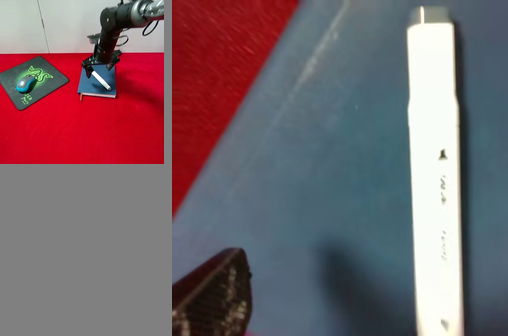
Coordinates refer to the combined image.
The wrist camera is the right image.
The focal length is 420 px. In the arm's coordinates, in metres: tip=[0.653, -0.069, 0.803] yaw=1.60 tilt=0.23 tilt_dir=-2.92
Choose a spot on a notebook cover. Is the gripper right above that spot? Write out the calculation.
Notebook cover: pixel (327, 182)
Spot straight below the gripper: (411, 251)
Offset right in the picture ≈ -0.030 m
Offset up in the picture ≈ 0.022 m
Picture right, in the arm's axes = (cos(yaw), sin(yaw)) = (cos(1.60), sin(1.60)) = (-0.029, 1.000)
Picture up, in the arm's axes = (-sin(yaw), cos(yaw)) = (-1.000, -0.029)
Move = offset right × picture right + offset up × picture up = -0.030 × (-0.029, 1.000) + 0.022 × (-1.000, -0.029) = (-0.021, -0.031) m
Goal = tip + move = (0.653, -0.069) + (-0.021, -0.031) = (0.632, -0.100) m
Distance to move = √((-0.021)² + (-0.031)²) = 0.037 m
Lined up (within 0.02 m)? 0.037 ≥ 0.02, so no
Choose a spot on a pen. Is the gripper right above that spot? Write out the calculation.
Pen: pixel (434, 176)
Spot straight below the gripper: (411, 251)
Offset right in the picture ≈ 0.007 m
Offset up in the picture ≈ 0.027 m
Picture right, in the arm's axes = (cos(yaw), sin(yaw)) = (cos(1.60), sin(1.60)) = (-0.029, 1.000)
Picture up, in the arm's axes = (-sin(yaw), cos(yaw)) = (-1.000, -0.029)
Move = offset right × picture right + offset up × picture up = 0.007 × (-0.029, 1.000) + 0.027 × (-1.000, -0.029) = (-0.027, 0.006) m
Goal = tip + move = (0.653, -0.069) + (-0.027, 0.006) = (0.626, -0.063) m
Distance to move = √((-0.027)² + 0.006²) = 0.028 m
Lined up (within 0.02 m)? 0.028 ≥ 0.02, so no
